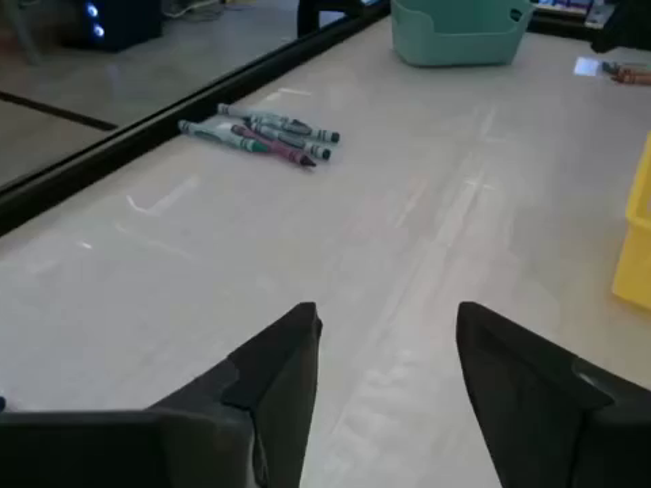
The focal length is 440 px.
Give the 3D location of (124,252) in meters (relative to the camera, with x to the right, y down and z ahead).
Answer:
(-0.126, 0.006, 0.282)

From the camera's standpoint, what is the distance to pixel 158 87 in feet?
6.436

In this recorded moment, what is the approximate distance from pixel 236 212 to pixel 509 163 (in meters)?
0.224

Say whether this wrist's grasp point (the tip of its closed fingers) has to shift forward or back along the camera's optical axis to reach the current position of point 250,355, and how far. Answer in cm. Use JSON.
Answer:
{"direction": "back", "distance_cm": 3.2}

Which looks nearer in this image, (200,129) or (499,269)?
(499,269)

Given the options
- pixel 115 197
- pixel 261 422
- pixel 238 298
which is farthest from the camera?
pixel 115 197

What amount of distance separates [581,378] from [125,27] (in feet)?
9.008

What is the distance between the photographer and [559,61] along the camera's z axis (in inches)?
22.14

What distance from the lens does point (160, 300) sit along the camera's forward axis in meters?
0.250

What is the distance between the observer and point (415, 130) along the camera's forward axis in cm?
40.8

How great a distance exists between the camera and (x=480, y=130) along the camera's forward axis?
406mm

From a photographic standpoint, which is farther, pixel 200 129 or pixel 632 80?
pixel 632 80

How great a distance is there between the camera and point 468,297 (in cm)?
24.7

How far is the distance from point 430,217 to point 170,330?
0.178m

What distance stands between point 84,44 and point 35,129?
87.0 cm

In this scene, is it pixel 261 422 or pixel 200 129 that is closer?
pixel 261 422

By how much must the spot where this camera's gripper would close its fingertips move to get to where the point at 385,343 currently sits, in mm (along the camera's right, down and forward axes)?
(15, 30, 113)

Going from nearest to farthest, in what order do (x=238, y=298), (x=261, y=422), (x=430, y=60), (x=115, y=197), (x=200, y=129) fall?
(x=261, y=422) < (x=238, y=298) < (x=115, y=197) < (x=200, y=129) < (x=430, y=60)

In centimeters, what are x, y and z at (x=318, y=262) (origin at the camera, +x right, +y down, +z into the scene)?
(-0.4, 1.1, 26.8)

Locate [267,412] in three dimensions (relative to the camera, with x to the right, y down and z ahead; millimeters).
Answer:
(-8, 25, 64)

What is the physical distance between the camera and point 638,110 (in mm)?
445

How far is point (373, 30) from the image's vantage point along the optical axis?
25.95 inches

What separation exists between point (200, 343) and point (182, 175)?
0.171 m

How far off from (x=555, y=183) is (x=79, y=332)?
33.6cm

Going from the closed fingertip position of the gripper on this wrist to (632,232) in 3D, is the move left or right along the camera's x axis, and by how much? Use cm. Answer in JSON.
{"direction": "right", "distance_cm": 13.6}

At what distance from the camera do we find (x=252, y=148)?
376mm

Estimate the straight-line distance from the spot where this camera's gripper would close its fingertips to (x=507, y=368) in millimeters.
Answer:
36
